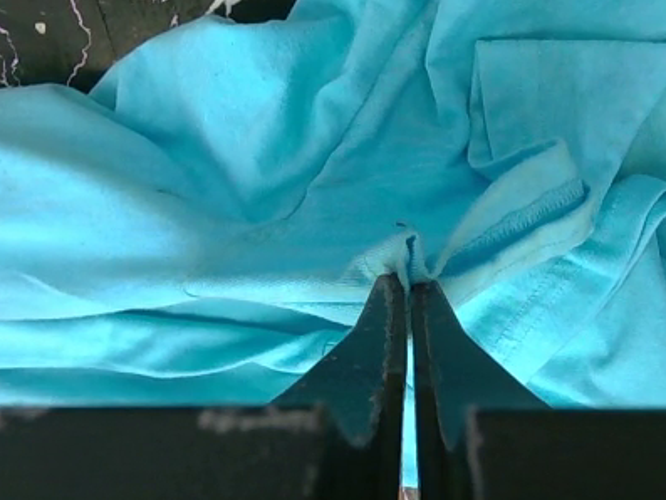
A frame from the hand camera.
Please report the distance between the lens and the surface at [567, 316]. Around 0.224 metres
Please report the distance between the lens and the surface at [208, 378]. Around 0.313 metres
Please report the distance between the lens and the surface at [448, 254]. Around 0.164 metres
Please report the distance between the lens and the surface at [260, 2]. Around 0.230 metres
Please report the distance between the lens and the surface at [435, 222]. Around 0.219 metres
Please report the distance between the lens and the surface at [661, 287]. Around 0.208 metres
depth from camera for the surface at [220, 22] Around 0.219 metres
